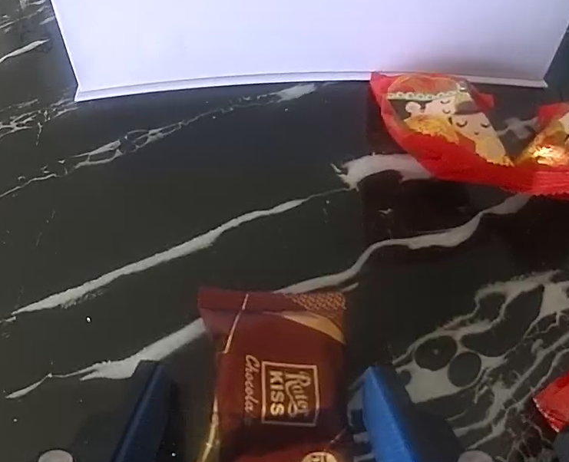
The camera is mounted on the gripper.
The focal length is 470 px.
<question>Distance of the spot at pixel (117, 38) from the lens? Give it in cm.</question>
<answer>16.5</answer>
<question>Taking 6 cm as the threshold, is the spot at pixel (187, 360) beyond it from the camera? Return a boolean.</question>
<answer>True</answer>
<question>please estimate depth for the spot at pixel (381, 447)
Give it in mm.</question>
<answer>97</answer>
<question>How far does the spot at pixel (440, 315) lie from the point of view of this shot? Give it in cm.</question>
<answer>14.0</answer>
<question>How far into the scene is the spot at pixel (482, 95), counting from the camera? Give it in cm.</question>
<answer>18.0</answer>
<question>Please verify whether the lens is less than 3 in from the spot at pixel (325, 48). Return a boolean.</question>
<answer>False</answer>
